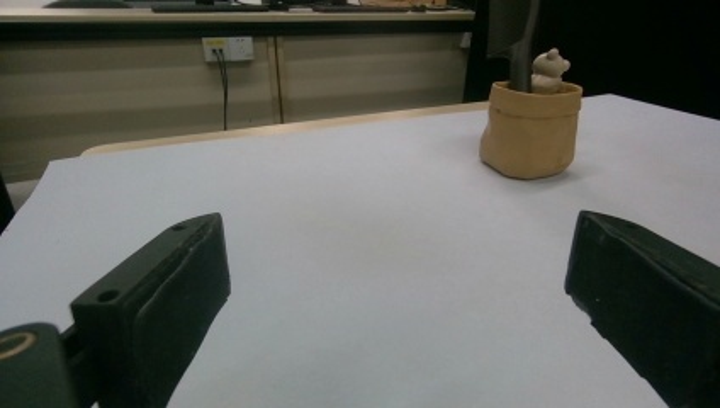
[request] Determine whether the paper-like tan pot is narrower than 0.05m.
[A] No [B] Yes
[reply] [A] No
